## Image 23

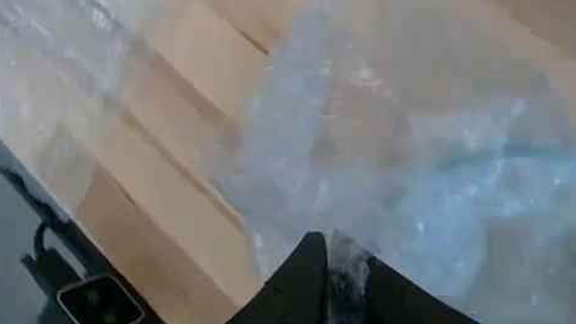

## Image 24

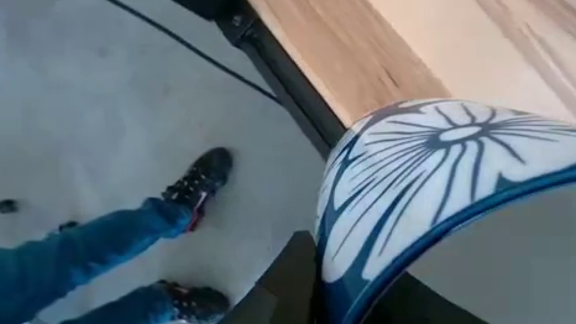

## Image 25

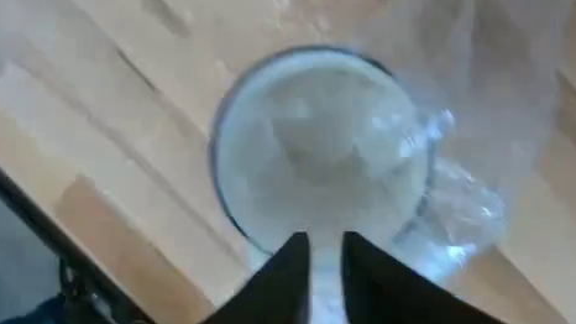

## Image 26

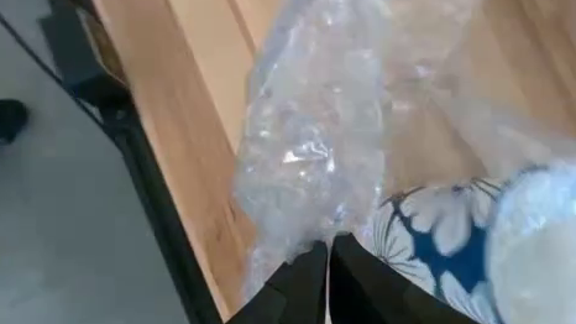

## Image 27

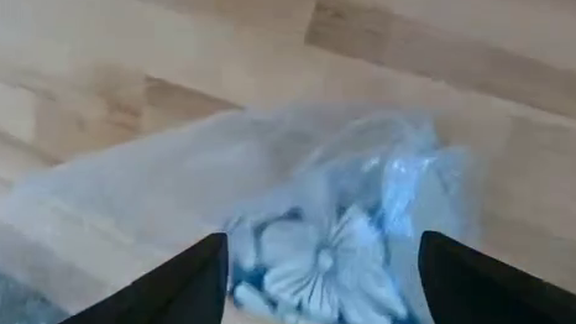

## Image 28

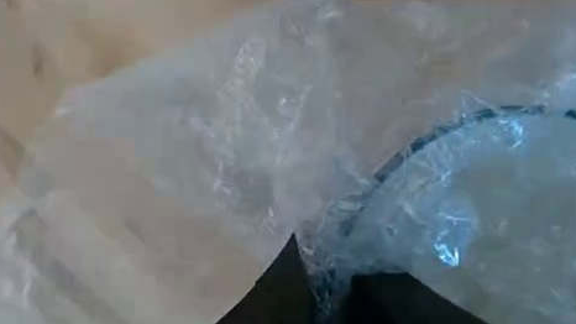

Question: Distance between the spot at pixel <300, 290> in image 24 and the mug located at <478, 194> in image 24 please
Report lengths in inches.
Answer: 1.3

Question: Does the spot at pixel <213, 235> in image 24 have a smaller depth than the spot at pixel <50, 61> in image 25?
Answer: No

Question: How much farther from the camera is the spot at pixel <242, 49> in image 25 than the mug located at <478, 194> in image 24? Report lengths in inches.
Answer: 7.2

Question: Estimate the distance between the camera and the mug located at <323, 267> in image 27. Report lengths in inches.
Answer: 9.3

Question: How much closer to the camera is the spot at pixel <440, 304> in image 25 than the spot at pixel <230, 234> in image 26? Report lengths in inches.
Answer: 8.2

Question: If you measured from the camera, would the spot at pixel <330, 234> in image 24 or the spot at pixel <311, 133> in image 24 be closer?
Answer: spot at pixel <330, 234> in image 24

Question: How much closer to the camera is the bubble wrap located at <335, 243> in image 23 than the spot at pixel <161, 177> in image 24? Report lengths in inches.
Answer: 47.9

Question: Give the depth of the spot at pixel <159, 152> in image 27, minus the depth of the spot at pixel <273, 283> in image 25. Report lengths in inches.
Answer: 8.2

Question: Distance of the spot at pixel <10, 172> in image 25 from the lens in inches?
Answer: 11.7

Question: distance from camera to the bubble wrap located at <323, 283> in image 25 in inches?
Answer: 10.3

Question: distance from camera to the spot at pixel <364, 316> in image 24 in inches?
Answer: 2.5

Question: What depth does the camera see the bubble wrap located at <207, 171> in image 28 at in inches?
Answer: 8.1

